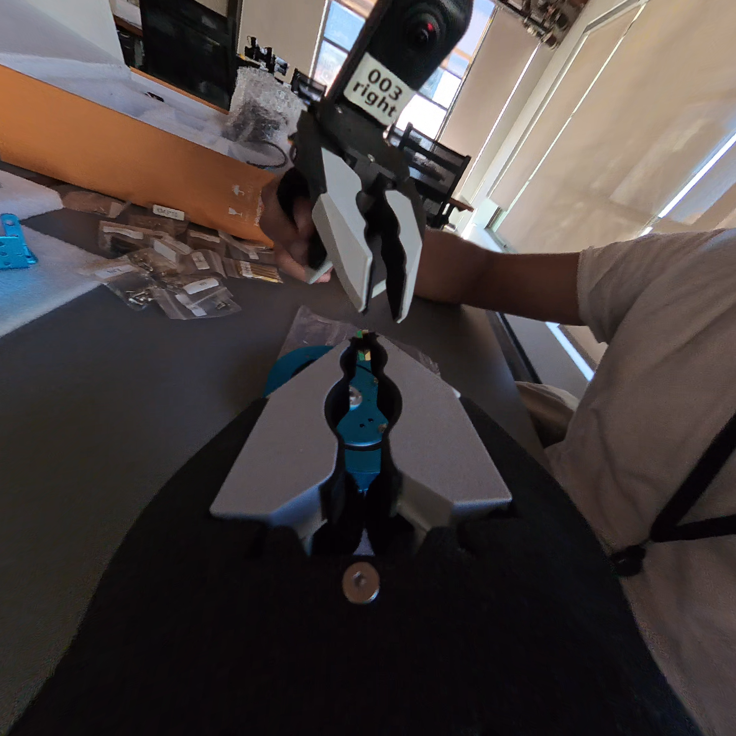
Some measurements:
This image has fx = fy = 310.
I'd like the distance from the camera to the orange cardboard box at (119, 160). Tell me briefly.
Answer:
The orange cardboard box at (119, 160) lies at roughly 0.33 metres from the camera.
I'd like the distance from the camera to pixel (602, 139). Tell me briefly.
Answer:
Pixel (602, 139) lies at roughly 2.81 metres from the camera.
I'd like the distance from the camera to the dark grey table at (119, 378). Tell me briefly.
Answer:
The dark grey table at (119, 378) lies at roughly 0.20 metres from the camera.
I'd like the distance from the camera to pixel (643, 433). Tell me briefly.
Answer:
Pixel (643, 433) lies at roughly 0.32 metres from the camera.
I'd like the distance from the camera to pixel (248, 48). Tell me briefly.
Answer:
Pixel (248, 48) lies at roughly 3.22 metres from the camera.
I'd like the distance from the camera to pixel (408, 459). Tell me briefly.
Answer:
Pixel (408, 459) lies at roughly 0.08 metres from the camera.
